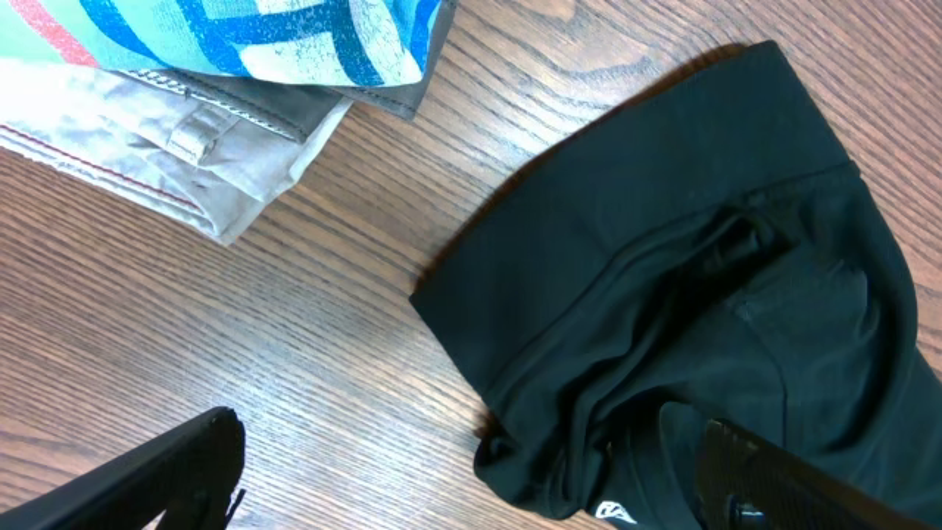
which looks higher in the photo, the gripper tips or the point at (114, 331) The point at (114, 331)
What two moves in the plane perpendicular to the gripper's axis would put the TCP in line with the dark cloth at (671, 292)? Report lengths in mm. Right by 89 millimeters; down by 32 millimeters
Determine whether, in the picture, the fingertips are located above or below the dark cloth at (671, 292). Below
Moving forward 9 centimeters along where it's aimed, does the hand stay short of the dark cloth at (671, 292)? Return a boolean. True
